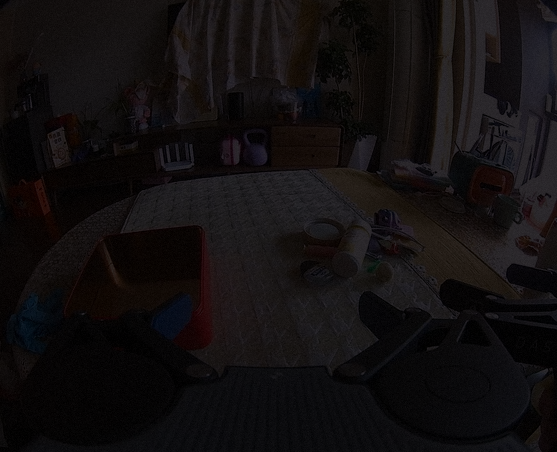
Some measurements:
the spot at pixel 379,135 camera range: 174 cm
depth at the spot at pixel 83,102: 157 cm
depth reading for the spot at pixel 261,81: 177 cm
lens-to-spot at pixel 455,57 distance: 118 cm
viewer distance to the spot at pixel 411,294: 34 cm
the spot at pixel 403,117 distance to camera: 162 cm
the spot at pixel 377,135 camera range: 175 cm
